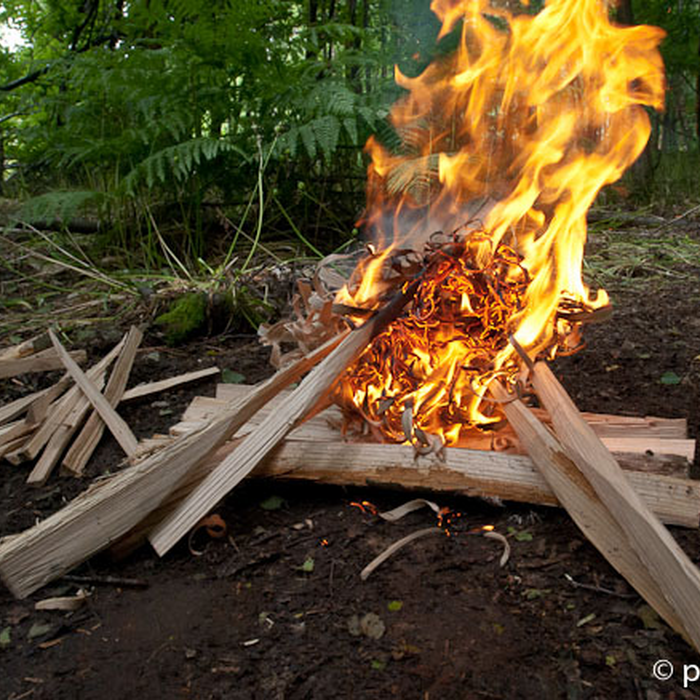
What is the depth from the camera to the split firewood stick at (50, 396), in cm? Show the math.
Opposite edges: (68, 375), (28, 422)
True size parallel to the image plane: about 21.4 cm
Size in the image = sqrt((68 - 28)^2 + (422 - 375)^2) = 62 px
Focal length: about 640 px
Depth = focal length * true size / size in the image = 640 * 21.4 / 62 = 220.9 cm
